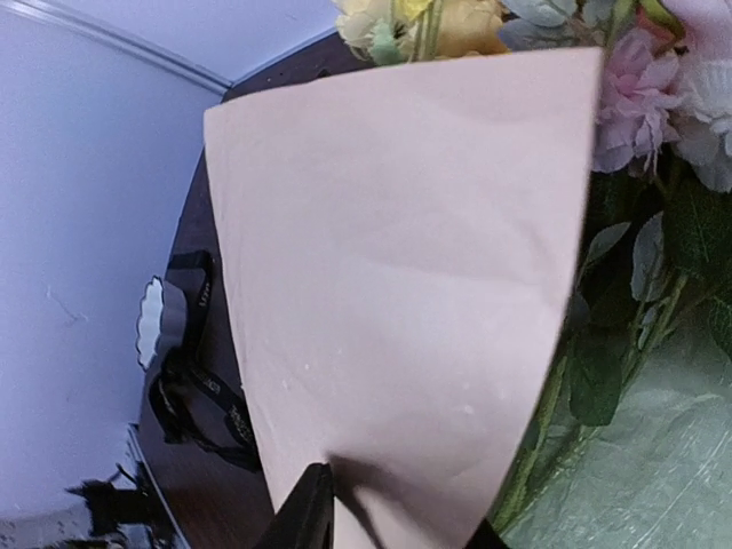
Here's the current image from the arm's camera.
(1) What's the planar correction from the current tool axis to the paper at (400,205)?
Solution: right 0.004 m and up 0.068 m
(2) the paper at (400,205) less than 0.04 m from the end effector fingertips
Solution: no
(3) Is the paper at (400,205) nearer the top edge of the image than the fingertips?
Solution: yes
